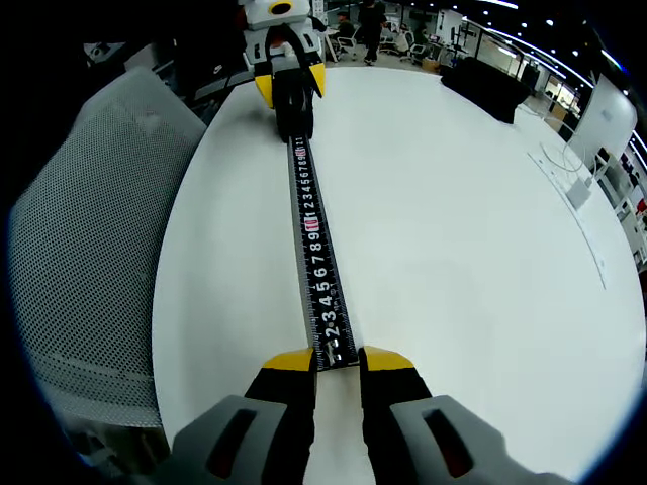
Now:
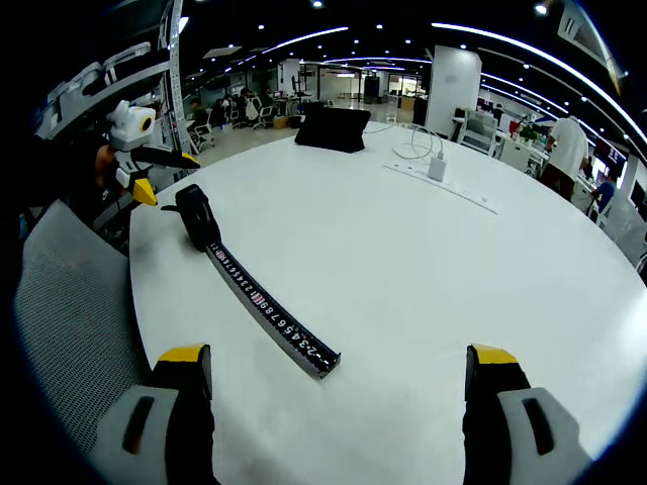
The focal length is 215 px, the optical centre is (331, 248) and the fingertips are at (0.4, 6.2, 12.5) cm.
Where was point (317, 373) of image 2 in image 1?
[318, 367]
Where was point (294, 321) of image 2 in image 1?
[336, 279]
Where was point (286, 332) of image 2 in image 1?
[317, 289]
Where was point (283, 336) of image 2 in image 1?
[310, 292]
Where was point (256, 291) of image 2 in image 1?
[315, 213]
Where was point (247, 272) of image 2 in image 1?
[318, 185]
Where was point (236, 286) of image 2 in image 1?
[295, 196]
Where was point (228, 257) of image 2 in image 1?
[308, 158]
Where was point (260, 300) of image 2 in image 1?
[313, 227]
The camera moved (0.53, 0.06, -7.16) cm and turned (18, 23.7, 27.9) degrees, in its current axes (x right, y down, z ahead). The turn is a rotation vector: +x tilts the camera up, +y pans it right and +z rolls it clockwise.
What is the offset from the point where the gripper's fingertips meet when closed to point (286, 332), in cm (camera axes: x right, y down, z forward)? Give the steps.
Match in image 1: (317, 289)
Lens distortion: too large to triangulate
Depth ≈ 17.9 cm
Right of the camera ≈ -4.0 cm
Down from the camera ≈ 7.5 cm
Offset = (right, down, depth) - fingertips = (-4.0, 7.5, 17.9) - (0.4, 6.2, 12.5) = (-4.4, 1.3, 5.4) cm
Between the fingers? no
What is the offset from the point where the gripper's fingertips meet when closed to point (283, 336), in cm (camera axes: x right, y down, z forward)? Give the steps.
Match in image 1: (310, 292)
Lens distortion: too large to triangulate
Depth ≈ 17.5 cm
Right of the camera ≈ -4.2 cm
Down from the camera ≈ 7.8 cm
Offset = (right, down, depth) - fingertips = (-4.2, 7.8, 17.5) - (0.4, 6.2, 12.5) = (-4.6, 1.6, 5.0) cm
Between the fingers? no
